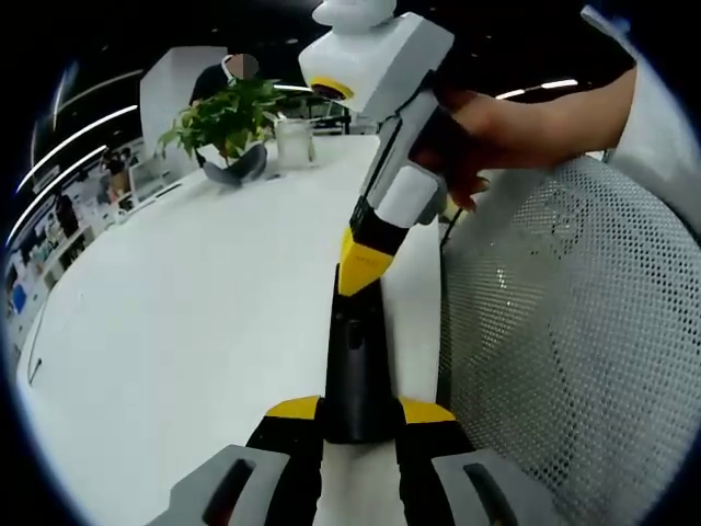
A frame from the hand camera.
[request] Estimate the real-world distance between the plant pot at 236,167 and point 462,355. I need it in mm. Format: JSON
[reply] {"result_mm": 630}
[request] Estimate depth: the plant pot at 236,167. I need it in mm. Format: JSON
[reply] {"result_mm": 484}
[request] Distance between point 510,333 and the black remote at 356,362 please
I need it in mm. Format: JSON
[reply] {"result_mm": 99}
